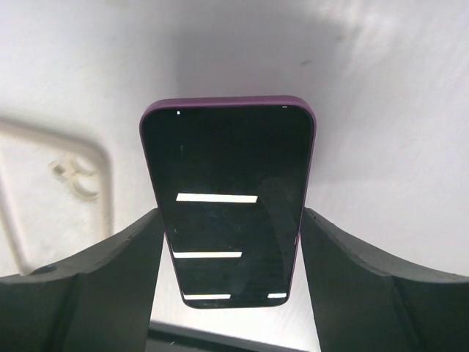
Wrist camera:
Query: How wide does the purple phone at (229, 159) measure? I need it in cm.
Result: 7.0 centimetres.
